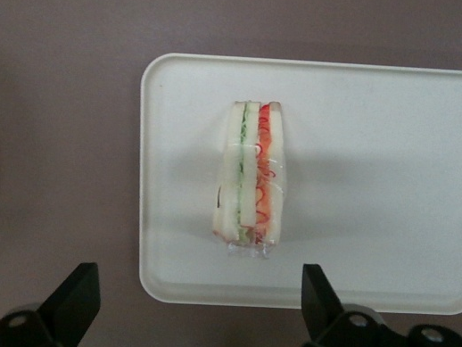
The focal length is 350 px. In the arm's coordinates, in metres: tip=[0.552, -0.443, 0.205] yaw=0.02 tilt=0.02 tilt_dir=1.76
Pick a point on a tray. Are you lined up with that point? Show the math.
Tray: pixel (387, 206)
Going straight down, the gripper lands at: (216, 178)
Offset right in the image ≈ 0.181 m
Offset up in the image ≈ -0.032 m
Image right, in the arm's axes = (cos(yaw), sin(yaw)) = (cos(0.02), sin(0.02)) = (1.000, 0.020)
Image up, in the arm's axes = (-sin(yaw), cos(yaw)) = (-0.020, 1.000)
Move = offset right × image right + offset up × image up = 0.181 × (1.000, 0.020) + (-0.032) × (-0.020, 1.000) = (0.182, -0.028) m
Goal = tip + move = (0.552, -0.443) + (0.182, -0.028) = (0.734, -0.471) m
Distance to move = √(0.182² + (-0.028)²) = 0.184 m
Lined up (within 0.02 m)? 0.184 ≥ 0.02, so no
